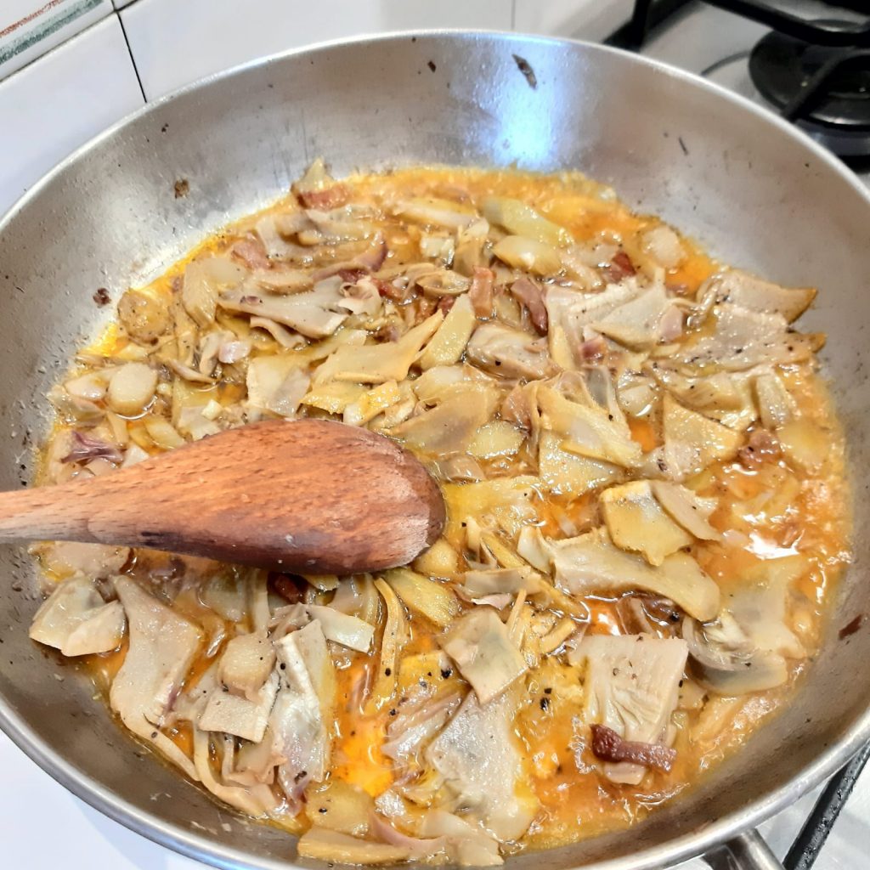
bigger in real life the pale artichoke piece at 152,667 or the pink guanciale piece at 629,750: The pale artichoke piece
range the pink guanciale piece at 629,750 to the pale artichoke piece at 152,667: 5.4 in
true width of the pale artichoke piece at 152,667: 0.9 in
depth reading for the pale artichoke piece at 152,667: 13.1 in
